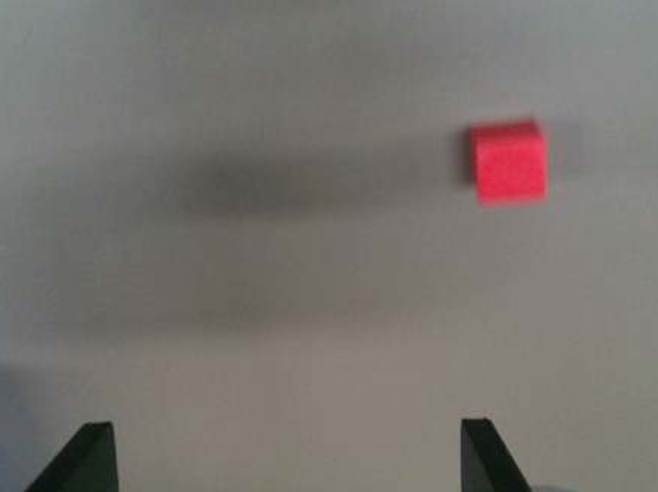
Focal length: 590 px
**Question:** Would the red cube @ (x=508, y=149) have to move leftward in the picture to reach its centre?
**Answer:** yes

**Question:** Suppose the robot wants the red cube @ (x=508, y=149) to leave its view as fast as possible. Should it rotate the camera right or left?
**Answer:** left

